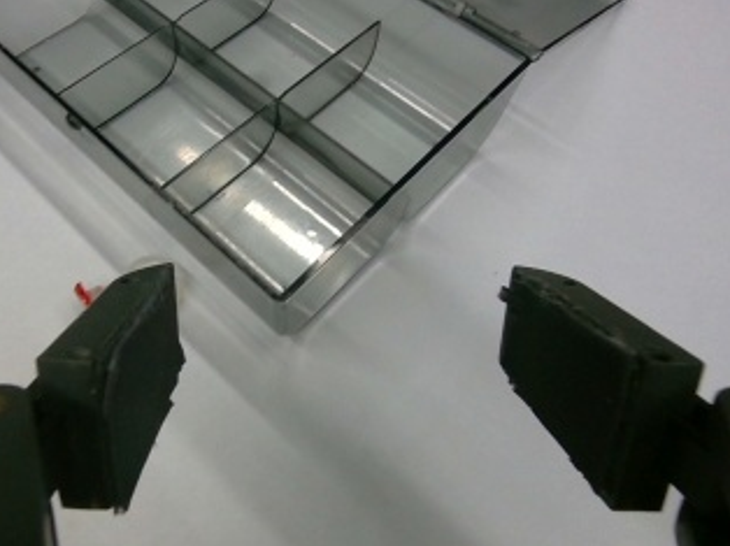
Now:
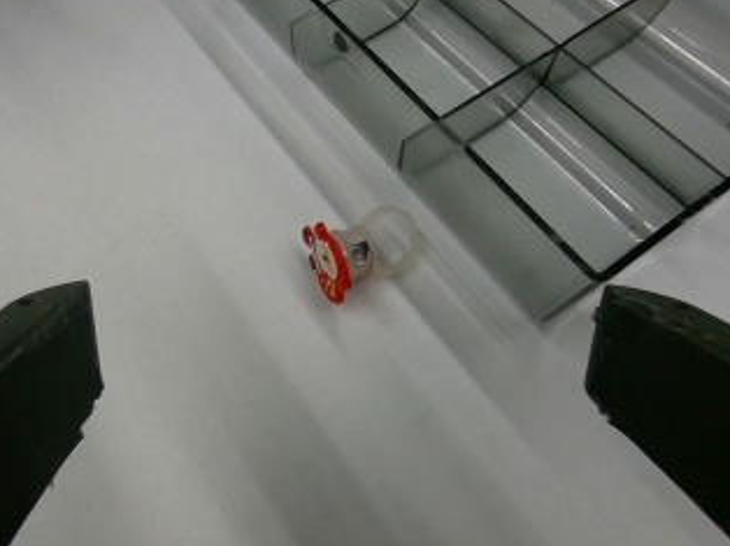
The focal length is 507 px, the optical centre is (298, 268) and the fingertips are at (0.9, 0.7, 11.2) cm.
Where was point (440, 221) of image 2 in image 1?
[199, 262]
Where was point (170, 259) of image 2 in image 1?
out of view
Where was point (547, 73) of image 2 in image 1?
[278, 120]
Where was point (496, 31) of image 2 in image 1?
[236, 88]
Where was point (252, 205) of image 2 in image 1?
[32, 271]
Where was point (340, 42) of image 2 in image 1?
[75, 125]
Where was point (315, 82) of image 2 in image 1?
[84, 152]
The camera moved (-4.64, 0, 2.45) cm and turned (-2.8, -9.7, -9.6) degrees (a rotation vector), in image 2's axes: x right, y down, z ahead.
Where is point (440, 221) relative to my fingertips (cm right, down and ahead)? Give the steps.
In image 1: (199, 262)
Lens distortion: small
Corrected for the turn = (199, 262) rotated by (2.8, 9.7, 9.6) degrees = (290, 229)
Disparity in x = 290 − 440 = -150 px
Pixels from centre = 290 − 298 = -8 px
Depth = (focal length × move right − pixels from centre × move ahead) ÷ disparity = (507 × (-4.64) − (-8) × 2.45) ÷ (-150) = (-2352.48 − (-19.6)) ÷ (-150) = -2332.88 ÷ (-150) = 15.6 cm
Right of the camera = (x − centre x) × depth ÷ focal length = (440 − 298) × 15.6 ÷ 507 = 4.4 cm
Down from the camera = (y − centre y) × depth ÷ focal length = (221 − 268) × 15.6 ÷ 507 = -1.4 cm
Offset = (right, down, depth) − fingertips = (4.4, -1.4, 15.6) − (0.9, 0.7, 11.2) = (3.5, -2.1, 4.4) cm
Between the fingers? no
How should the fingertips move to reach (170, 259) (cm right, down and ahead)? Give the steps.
In image 1: out of view, so can't triangulate
Estimated depth ≈ 16.5 cm
Right of the camera = (x − centre x) × depth ÷ focal length = (170 − 298) × 16.5 ÷ 507 = -4.2 cm
Down from the camera = (y − centre y) × depth ÷ focal length = (259 − 268) × 16.5 ÷ 507 = -0.3 cm
Offset = (right, down, depth) − fingertips = (-4.2, -0.3, 16.5) − (0.9, 0.7, 11.2) = (-5.1, -1.0, 5.3) cm
Between the fingers? no
